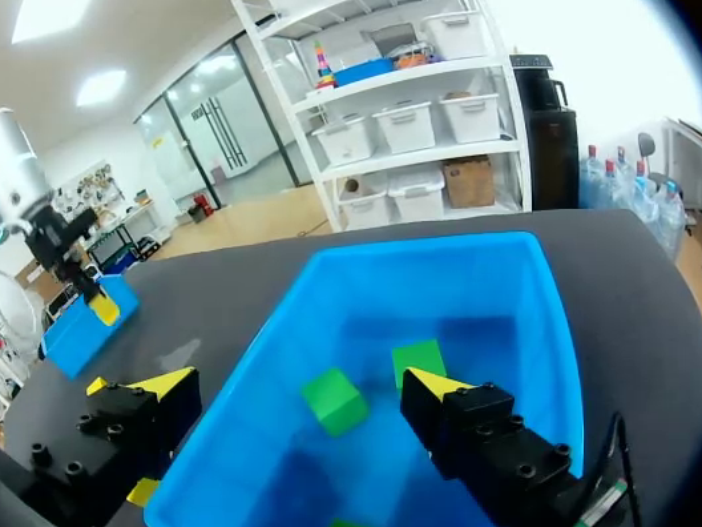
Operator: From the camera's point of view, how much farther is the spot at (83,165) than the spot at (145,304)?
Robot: 204.3 centimetres
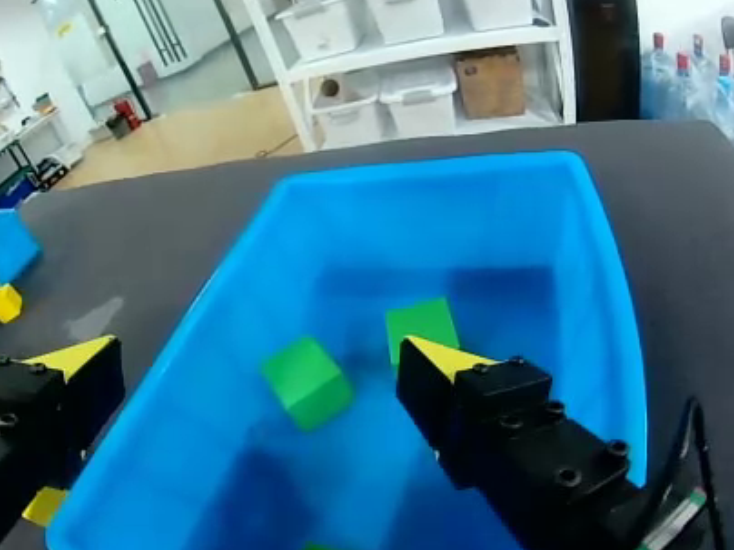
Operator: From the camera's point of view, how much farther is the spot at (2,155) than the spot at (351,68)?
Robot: 122.7 centimetres
